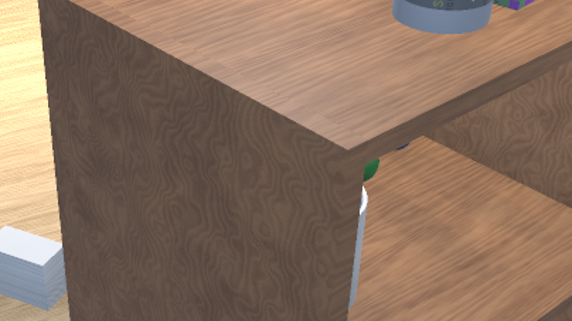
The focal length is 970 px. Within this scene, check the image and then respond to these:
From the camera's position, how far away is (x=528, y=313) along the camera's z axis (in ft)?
2.47

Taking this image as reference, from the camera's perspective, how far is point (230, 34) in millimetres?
582

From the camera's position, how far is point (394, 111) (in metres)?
0.51

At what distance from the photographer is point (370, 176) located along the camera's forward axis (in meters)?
0.88

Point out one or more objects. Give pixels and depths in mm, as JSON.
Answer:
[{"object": "block", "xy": [26, 267], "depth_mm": 1079}]
